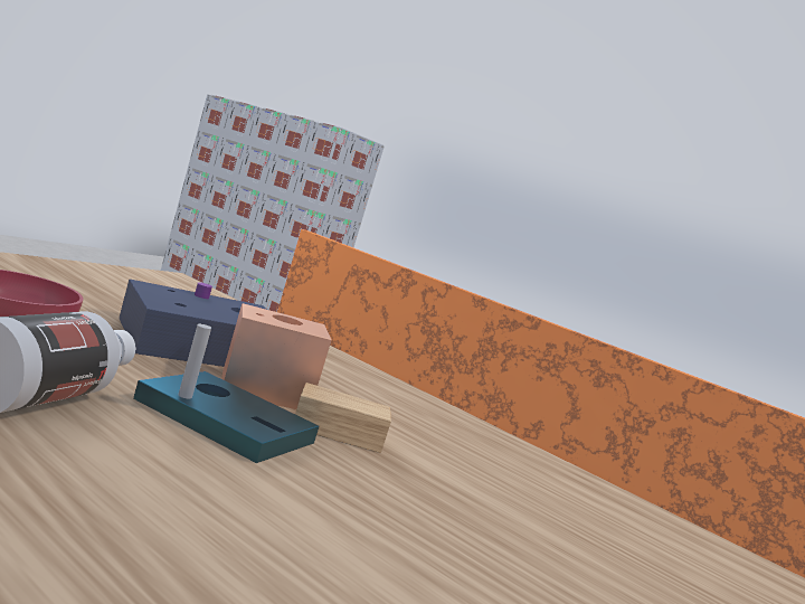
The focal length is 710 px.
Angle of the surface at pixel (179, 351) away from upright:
0°
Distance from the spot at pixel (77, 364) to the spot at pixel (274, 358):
7.6 in
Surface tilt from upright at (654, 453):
0°
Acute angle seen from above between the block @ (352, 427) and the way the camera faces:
86°
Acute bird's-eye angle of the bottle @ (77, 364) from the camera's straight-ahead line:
17°
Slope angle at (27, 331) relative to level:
26°
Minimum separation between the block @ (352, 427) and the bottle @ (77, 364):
5.6 in
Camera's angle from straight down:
82°
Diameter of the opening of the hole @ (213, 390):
1.2 in
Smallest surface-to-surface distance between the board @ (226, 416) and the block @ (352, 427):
0.3 in
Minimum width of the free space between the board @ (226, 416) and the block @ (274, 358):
0.4 in
